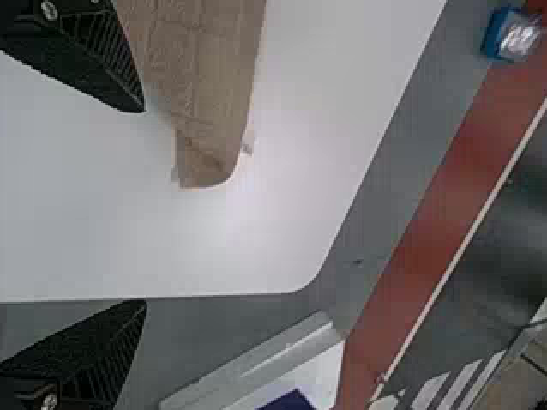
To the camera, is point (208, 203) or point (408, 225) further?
point (408, 225)

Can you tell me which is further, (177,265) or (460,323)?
(460,323)

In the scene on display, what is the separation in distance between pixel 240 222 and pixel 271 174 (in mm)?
57

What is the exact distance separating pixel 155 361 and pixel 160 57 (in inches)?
58.79

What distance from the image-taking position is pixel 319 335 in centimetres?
189.9

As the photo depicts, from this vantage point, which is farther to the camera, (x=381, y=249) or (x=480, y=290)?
(x=480, y=290)

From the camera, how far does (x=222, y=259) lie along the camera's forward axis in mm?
379

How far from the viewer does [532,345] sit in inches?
231.81

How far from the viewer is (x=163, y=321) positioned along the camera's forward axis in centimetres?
145.1

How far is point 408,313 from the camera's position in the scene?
267.7 cm

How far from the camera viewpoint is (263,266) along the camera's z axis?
0.417m

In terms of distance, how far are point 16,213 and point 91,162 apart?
0.194 ft

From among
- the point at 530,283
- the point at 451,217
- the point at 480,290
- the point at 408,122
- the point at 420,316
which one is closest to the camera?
the point at 408,122

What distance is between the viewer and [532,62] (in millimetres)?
2142

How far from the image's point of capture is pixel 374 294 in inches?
89.07

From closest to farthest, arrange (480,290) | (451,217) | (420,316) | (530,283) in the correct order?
1. (451,217)
2. (420,316)
3. (480,290)
4. (530,283)

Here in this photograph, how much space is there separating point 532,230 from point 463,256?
119.1 cm

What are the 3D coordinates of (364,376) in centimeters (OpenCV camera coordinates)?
(66.9, 125.9, 269.0)

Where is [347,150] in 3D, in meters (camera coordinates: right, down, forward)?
(0.082, -0.061, 0.410)

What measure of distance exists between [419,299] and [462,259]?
17.94 inches

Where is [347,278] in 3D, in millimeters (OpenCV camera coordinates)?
(404, 402, 2012)

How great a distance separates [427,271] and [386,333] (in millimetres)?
529

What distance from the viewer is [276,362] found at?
5.699 ft
